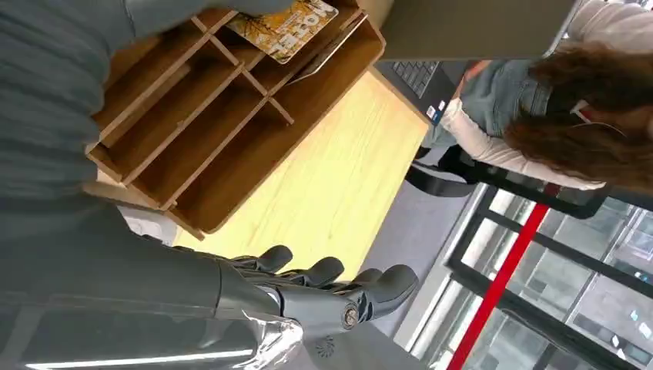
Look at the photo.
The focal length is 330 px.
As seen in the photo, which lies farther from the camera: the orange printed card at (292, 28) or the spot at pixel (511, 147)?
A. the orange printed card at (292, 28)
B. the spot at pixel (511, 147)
B
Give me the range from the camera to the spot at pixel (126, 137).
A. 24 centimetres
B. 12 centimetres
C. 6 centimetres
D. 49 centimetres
A
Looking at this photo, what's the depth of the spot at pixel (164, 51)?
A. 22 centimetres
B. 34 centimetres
A
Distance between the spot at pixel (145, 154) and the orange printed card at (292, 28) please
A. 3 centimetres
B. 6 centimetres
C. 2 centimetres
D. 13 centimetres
D
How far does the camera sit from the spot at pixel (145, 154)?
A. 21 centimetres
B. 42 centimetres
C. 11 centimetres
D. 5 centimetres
A
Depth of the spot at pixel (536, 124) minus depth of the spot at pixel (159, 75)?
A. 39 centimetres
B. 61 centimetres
B
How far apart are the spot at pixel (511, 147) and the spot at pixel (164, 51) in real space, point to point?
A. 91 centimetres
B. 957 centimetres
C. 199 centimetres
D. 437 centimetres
A
